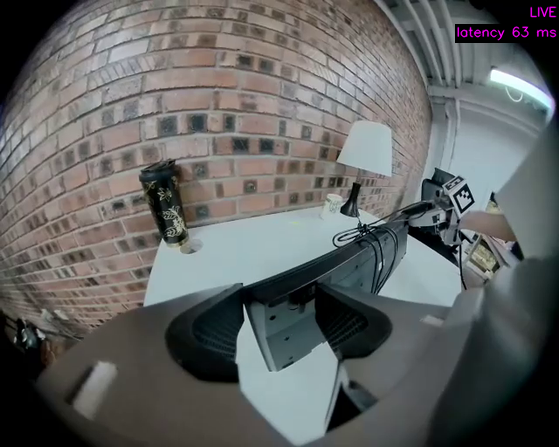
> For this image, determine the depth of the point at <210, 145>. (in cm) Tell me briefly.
The camera is 29.2cm from the point at <210, 145>.
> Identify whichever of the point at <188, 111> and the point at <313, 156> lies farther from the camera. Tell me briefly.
The point at <313, 156> sits farther back.
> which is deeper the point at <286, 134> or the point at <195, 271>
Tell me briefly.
That's the point at <286, 134>.
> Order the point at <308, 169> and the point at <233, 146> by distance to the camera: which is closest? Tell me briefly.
The nearer one is the point at <233, 146>.
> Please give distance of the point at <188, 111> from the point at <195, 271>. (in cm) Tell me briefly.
Around 37.1cm.
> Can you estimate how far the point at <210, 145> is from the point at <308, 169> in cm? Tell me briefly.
Looks like 33.1cm.
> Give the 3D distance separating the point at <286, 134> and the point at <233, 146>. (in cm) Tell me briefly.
I get 16.7cm.
